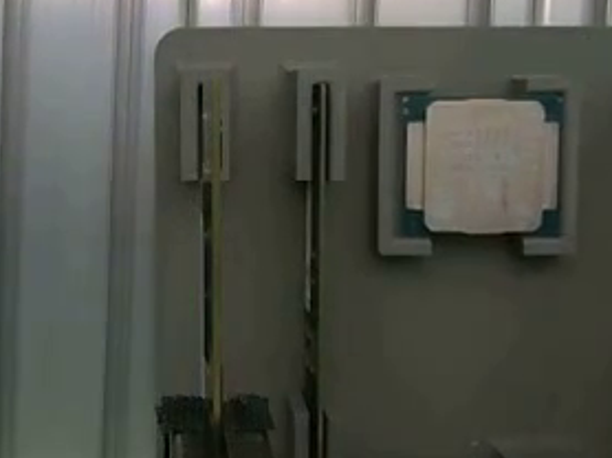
Point (x=337, y=179) sits 10.8 inches from the camera.
Point (x=16, y=188) is at a depth of 11.6 inches.
In camera coordinates, point (x=454, y=265) has a depth of 12.0 inches.
Measured from the camera, point (x=263, y=223) is 11.6 inches away.
A string stretched from point (x=337, y=179) to point (x=38, y=9) would measure 4.7 inches.
The camera sees point (x=157, y=75) at a depth of 11.2 inches.
Point (x=38, y=9) has a depth from the camera of 11.3 inches.
